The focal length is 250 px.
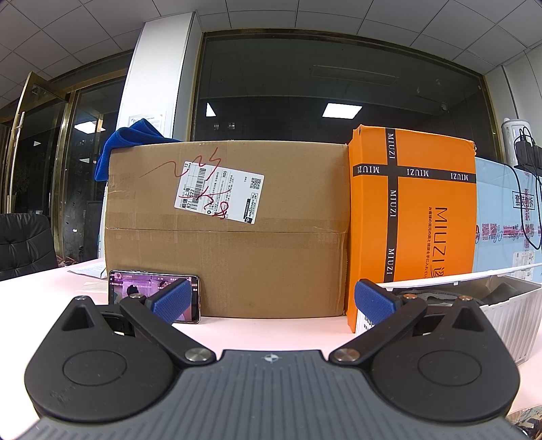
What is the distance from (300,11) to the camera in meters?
1.63

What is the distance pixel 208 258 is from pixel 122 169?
218 mm

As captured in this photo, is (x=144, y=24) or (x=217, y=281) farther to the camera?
(x=144, y=24)

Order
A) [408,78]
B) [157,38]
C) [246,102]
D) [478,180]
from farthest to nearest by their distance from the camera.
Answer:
[246,102], [408,78], [157,38], [478,180]

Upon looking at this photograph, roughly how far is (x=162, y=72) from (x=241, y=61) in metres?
1.08

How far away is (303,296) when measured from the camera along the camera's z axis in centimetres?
39.3

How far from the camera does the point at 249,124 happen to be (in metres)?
3.08

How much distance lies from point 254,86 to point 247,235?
2.94m

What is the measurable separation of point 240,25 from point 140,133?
223.0 cm

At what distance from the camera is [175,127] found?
164.7 cm

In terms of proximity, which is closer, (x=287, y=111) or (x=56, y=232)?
(x=56, y=232)

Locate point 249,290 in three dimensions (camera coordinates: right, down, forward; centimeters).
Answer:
(-3.5, 10.9, 39.1)

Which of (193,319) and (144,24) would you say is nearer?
(193,319)

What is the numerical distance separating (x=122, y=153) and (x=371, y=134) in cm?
40.2

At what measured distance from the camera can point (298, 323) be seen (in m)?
0.38

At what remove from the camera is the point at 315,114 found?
3.13 m

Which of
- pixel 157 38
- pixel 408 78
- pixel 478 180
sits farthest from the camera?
pixel 408 78

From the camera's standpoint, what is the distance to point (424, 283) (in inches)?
9.59

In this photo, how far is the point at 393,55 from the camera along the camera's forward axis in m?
2.02

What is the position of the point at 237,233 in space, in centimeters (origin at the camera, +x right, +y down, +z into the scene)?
(-5.2, 1.9, 38.3)

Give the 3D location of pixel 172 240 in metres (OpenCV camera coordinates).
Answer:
(-0.158, 0.031, 0.382)

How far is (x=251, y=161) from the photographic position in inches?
15.16

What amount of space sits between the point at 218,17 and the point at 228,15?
9.6 cm
